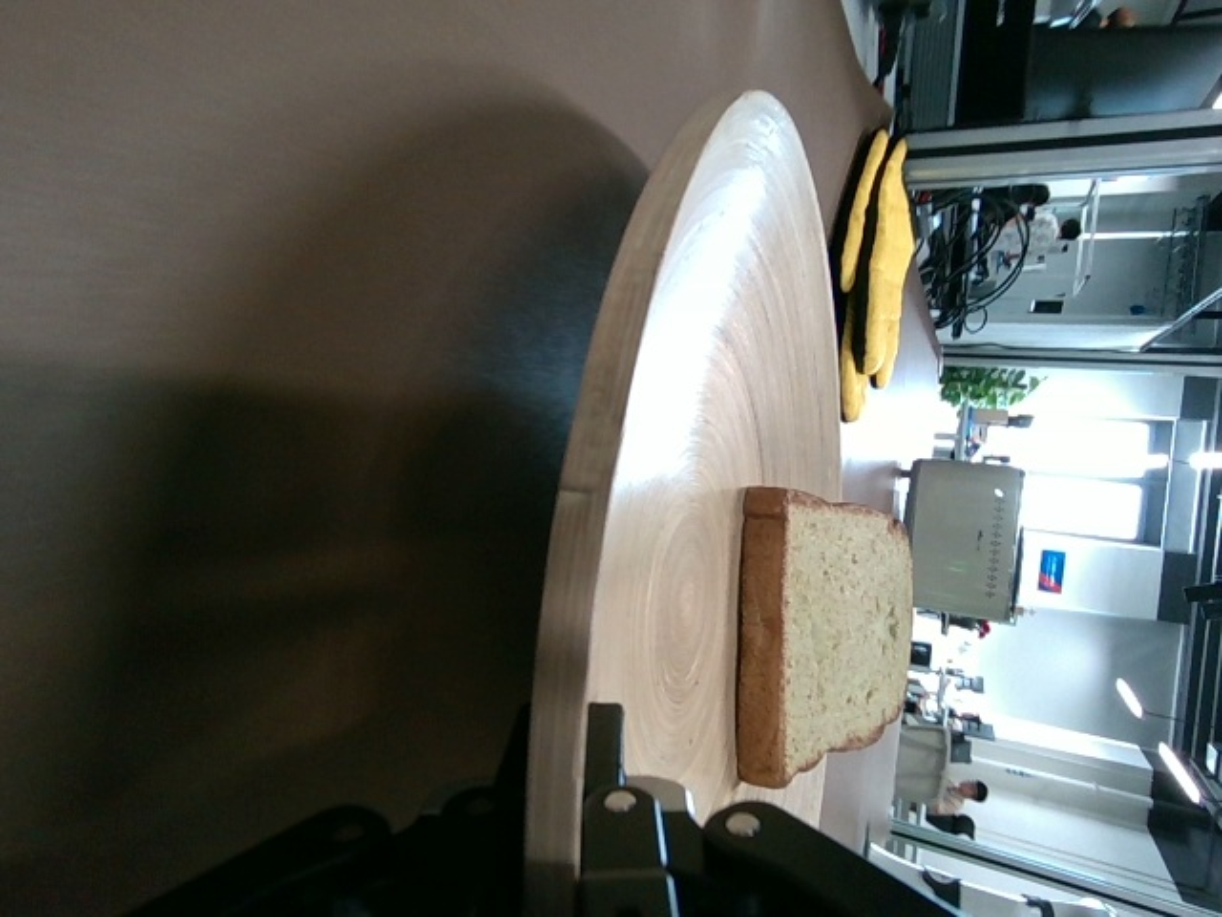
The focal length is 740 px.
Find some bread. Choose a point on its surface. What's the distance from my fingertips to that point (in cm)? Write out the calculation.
Where the fingertips would meet: at (570, 746), depth ≈ 16.4 cm
Bread: at (825, 587), depth ≈ 30.1 cm
Forward = object depth − fingertip depth = 30.1 − 16.4 = 13.7 cm
Right of the fingertips ≈ 9.5 cm
Down from the fingertips ≈ -1.3 cm
Total distance = √(forward² + right² + down²) = √(13.7² + 9.5² + (-1.3)²) = 16.7 cm
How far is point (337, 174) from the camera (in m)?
0.13
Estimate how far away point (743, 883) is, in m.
0.10
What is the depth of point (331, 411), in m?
0.13
